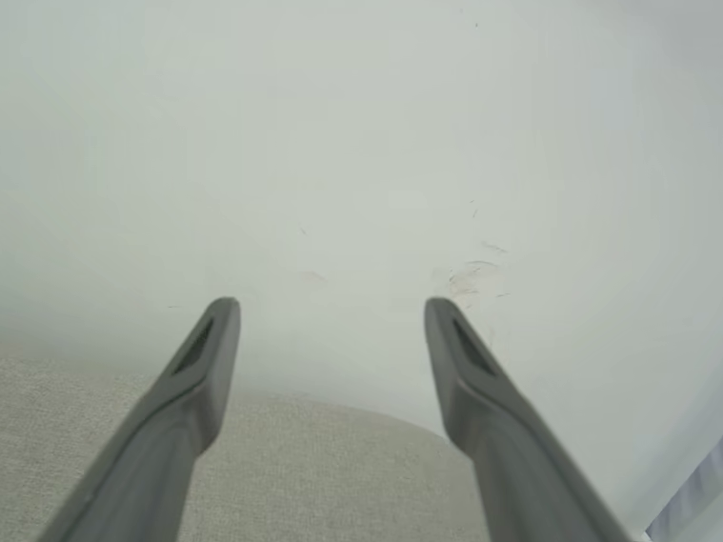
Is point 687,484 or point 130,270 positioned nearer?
point 130,270

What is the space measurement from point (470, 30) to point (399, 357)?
40.2 cm

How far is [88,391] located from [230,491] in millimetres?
153

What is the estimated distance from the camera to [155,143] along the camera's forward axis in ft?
1.645

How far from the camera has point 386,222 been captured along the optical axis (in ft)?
1.872

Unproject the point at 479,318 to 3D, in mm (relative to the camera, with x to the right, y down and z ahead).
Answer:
(156, 63, 630)

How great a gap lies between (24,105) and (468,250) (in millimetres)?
533

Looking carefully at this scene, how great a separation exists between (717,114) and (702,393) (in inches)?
16.58

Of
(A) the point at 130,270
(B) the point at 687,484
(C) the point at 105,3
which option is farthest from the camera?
(B) the point at 687,484

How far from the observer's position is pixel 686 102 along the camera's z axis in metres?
0.567

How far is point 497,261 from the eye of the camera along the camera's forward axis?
0.609 metres

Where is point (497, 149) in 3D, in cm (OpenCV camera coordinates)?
(15.7, -14.2, 55.8)

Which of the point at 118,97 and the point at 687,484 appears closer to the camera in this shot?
the point at 118,97

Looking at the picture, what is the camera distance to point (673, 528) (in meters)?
0.778

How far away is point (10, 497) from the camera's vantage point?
0.256 m

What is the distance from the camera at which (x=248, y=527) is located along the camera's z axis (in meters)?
0.299

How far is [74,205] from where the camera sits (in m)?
0.511

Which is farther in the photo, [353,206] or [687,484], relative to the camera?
[687,484]

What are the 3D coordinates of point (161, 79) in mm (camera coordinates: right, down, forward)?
(-213, -204, 482)

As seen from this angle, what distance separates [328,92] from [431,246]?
0.220 metres

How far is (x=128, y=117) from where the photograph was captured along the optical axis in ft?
1.604

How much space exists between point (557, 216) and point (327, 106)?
31.5 centimetres

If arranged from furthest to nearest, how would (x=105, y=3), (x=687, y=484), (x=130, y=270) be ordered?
(x=687, y=484) > (x=130, y=270) > (x=105, y=3)
